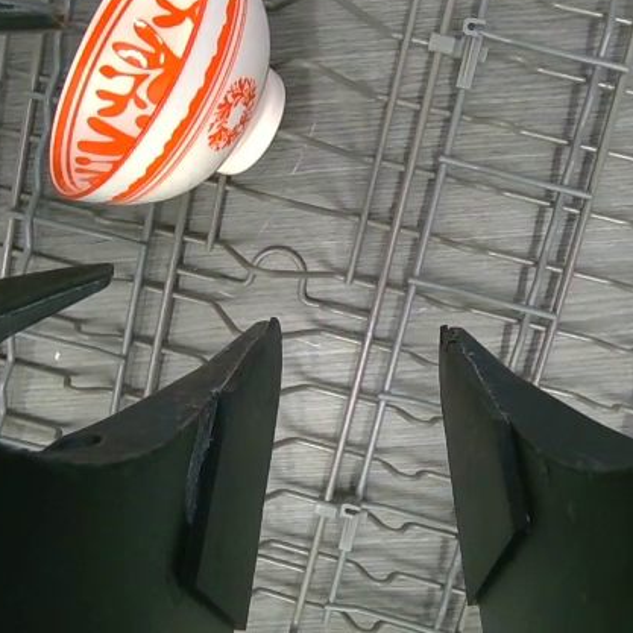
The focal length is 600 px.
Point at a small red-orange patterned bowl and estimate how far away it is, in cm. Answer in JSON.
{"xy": [173, 97], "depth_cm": 18.3}
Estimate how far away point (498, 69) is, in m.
0.277
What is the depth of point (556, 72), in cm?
27.1
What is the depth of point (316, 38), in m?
0.279
